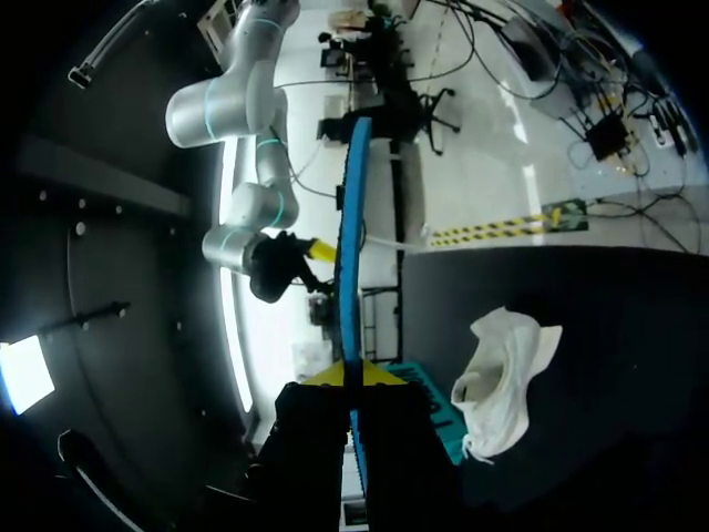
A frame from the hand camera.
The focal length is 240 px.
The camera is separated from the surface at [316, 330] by 321.7 cm.
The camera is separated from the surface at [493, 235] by 135.6 cm.
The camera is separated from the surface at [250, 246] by 41.3 cm.
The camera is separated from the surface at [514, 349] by 21.7 cm.
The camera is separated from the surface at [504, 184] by 116.5 cm.
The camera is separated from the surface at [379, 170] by 320.7 cm.
